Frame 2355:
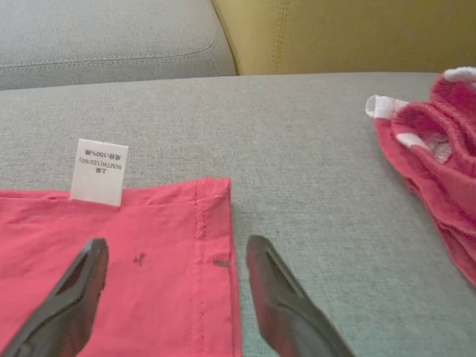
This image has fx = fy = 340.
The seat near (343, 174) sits 8.8 inches from the camera.
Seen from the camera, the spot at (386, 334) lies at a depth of 5.8 inches.
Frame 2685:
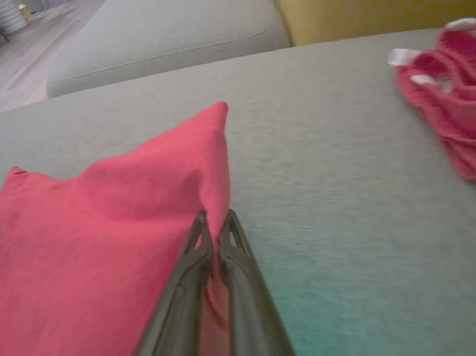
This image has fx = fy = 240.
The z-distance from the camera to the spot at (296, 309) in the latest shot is 5.1 inches.
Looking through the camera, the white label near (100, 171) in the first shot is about 6.8 inches away.
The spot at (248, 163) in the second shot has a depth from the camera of 7.6 inches.
